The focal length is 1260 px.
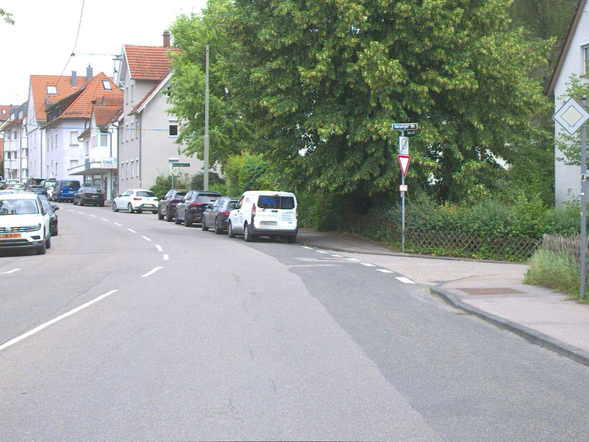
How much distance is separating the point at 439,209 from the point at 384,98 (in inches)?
161

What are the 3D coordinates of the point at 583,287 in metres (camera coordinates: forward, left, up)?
(19.65, -4.49, -1.03)

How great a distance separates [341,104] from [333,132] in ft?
11.9

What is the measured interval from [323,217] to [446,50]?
11.7 m

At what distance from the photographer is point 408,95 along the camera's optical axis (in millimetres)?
43169

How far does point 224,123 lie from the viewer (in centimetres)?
7881

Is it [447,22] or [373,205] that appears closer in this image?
[447,22]

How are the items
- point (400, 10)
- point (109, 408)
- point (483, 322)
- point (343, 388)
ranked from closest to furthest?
point (109, 408) → point (343, 388) → point (483, 322) → point (400, 10)

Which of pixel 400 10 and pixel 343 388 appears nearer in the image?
pixel 343 388

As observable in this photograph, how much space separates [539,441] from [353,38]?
3448cm

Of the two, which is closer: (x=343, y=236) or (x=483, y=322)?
(x=483, y=322)

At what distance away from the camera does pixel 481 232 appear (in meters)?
40.1

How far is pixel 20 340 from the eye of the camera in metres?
14.2

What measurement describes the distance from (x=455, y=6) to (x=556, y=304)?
26328 mm

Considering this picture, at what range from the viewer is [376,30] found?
41.7 meters

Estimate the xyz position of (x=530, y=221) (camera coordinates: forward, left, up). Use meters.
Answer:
(39.96, -7.45, 0.00)

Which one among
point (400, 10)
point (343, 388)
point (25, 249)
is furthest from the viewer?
point (400, 10)

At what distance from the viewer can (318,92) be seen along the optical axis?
143ft

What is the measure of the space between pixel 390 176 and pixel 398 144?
4.27 ft

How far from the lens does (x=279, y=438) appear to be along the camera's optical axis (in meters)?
7.95

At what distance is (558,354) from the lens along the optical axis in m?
13.1

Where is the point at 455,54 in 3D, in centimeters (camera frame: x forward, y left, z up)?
(4257, -543, 557)

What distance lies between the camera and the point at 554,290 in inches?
809
